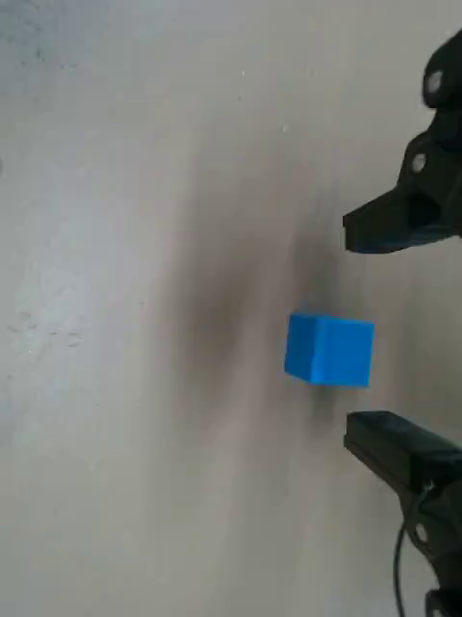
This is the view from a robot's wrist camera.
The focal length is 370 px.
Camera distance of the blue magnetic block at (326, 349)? about 18.5 cm
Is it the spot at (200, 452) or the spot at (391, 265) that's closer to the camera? the spot at (200, 452)
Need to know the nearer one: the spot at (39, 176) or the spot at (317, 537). the spot at (39, 176)
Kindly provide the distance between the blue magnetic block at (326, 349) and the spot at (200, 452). about 9.0 cm
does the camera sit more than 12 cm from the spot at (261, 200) yes
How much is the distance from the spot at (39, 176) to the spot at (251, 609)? about 26.3 cm
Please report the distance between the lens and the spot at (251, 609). about 21.2 cm
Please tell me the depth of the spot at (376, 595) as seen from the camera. about 23.3 cm
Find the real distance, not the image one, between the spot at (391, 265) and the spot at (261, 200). about 9.5 cm
